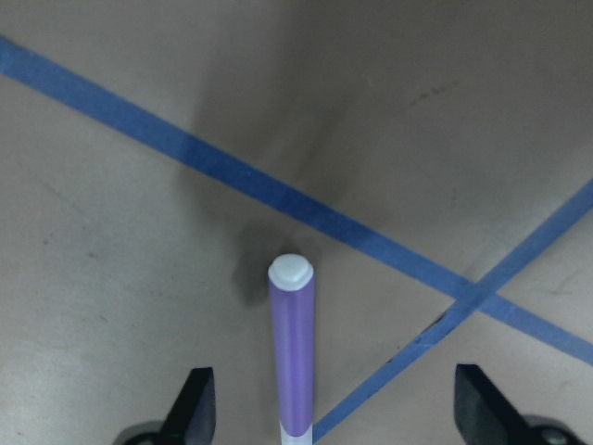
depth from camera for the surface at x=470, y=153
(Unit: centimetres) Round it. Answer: 13 centimetres
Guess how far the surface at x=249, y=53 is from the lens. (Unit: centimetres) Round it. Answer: 11 centimetres
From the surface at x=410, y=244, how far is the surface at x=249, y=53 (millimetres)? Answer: 84 millimetres
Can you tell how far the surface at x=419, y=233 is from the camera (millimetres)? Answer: 149 millimetres
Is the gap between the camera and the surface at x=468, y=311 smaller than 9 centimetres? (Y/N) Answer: N
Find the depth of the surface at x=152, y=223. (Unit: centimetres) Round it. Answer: 14 centimetres
